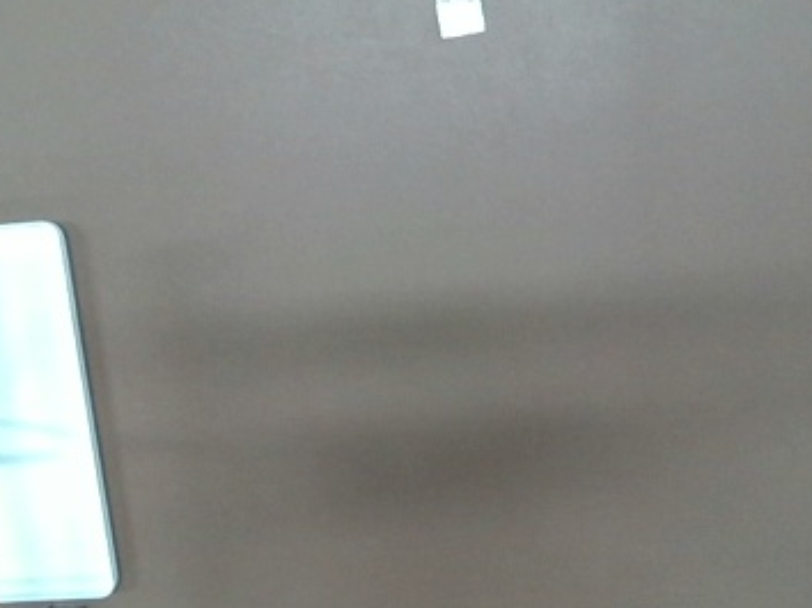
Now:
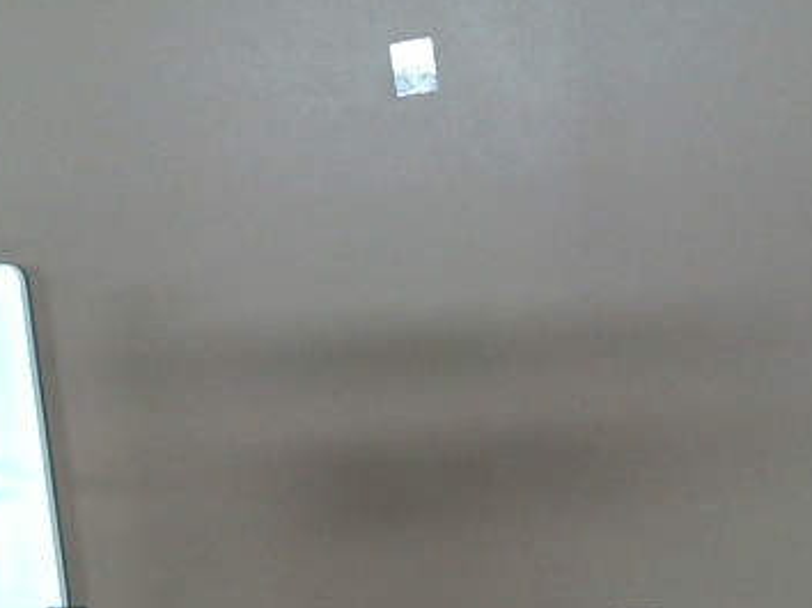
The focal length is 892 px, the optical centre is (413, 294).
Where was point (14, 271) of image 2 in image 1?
[54, 229]
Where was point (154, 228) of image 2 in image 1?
[195, 181]
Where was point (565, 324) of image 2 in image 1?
[619, 272]
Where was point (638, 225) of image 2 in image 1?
[695, 168]
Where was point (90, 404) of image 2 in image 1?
[134, 363]
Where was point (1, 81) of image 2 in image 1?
[34, 33]
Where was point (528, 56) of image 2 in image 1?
out of view
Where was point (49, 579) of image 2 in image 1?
[97, 542]
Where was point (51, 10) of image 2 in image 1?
out of view
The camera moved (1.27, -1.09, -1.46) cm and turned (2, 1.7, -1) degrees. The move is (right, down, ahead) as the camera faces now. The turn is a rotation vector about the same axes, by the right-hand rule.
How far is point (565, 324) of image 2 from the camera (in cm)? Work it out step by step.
Match in image 1: (619, 272)
Lens distortion: small
Corrected for the turn = (619, 272) rotated by (-2, -1.7, 1) degrees = (591, 307)
Shift in x = 591 - 565 = 26 px
Pixels from centre = 591 - 413 = 178 px
Depth = (focal length × move right - pixels from centre × move ahead) / shift = (892 × 1.27 - 178 × (-1.46)) / 26 = (1132.84 - (-259.88)) / 26 = 1392.72 / 26 = 53.6 cm
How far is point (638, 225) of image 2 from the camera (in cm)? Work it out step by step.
Match in image 1: (695, 168)
Lens distortion: small
Corrected for the turn = (695, 168) rotated by (-2, -1.7, 1) degrees = (667, 205)
Shift in x = 667 - 638 = 29 px
Pixels from centre = 667 - 413 = 254 px
Depth = (focal length × move right - pixels from centre × move ahead) / shift = (892 × 1.27 - 254 × (-1.46)) / 29 = (1132.84 - (-370.84)) / 29 = 1503.68 / 29 = 51.9 cm
